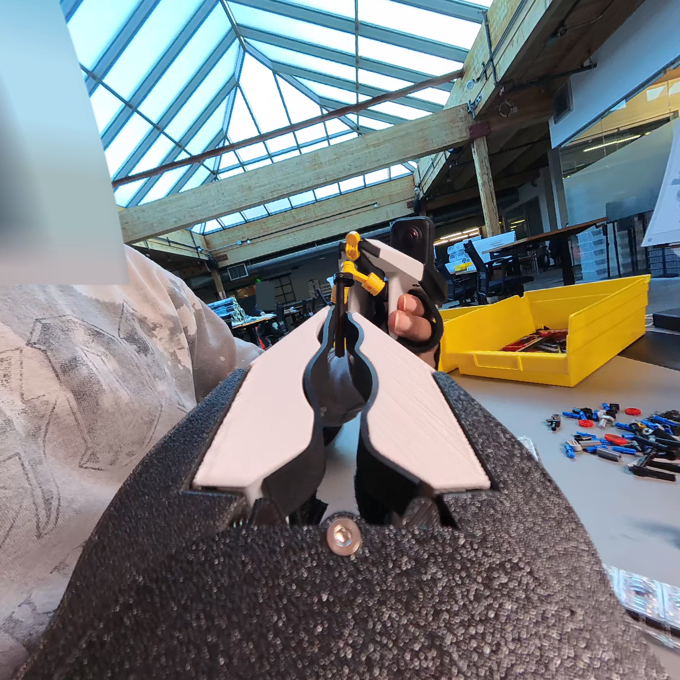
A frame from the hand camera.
Could you estimate how far the thin black axle at pixel (x=339, y=328) is from the camera? Report lengths in metres.
Answer: Roughly 0.13 metres.
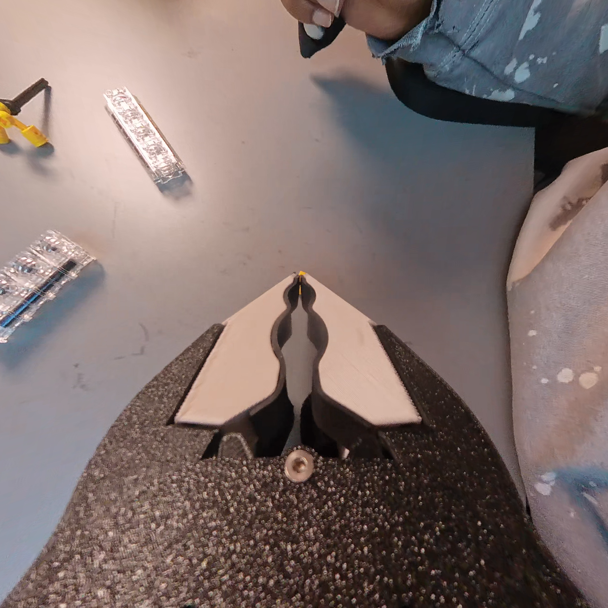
Could you estimate how far the yellow-and-black assembly at pixel (x=34, y=136) is from the camera? Report lengths in metres.
Answer: Roughly 0.17 metres.
